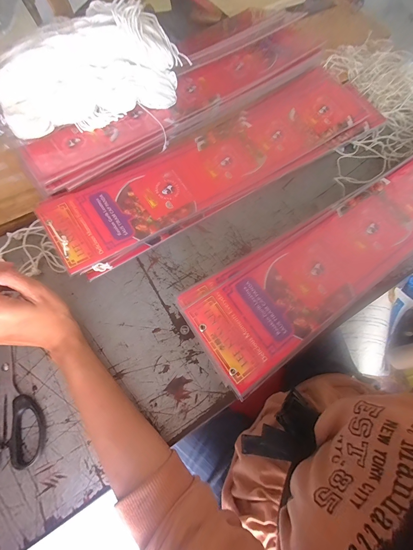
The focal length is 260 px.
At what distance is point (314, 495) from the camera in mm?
220

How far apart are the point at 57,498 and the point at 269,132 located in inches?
22.33

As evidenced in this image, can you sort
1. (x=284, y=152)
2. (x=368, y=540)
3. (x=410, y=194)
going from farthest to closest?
(x=284, y=152), (x=410, y=194), (x=368, y=540)

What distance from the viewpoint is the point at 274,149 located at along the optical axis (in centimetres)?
42.9

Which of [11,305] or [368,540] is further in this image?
[11,305]

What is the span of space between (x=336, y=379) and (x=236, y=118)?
19.06 inches

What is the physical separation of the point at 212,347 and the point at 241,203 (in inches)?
9.15

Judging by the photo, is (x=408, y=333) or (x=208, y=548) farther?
(x=408, y=333)

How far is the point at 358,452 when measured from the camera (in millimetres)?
226

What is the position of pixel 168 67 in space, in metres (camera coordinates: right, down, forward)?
(-0.057, -0.314, 0.389)

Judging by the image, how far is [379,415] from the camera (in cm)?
23.0

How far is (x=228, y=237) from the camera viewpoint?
0.38m

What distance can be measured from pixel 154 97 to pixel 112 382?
0.40m

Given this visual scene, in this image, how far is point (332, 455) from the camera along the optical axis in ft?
0.83

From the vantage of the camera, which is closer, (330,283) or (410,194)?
(330,283)

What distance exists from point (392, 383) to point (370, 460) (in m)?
1.01

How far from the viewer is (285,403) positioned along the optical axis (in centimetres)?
36.7

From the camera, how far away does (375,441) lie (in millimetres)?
217

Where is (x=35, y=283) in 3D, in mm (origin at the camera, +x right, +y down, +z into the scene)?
(-172, 9, 259)

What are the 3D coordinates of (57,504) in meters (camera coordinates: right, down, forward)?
(-0.151, 0.232, 0.259)

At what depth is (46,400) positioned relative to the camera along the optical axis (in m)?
0.29

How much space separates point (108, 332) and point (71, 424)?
104mm

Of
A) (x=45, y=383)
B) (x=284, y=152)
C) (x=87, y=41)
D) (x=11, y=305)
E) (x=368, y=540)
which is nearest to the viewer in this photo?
(x=368, y=540)
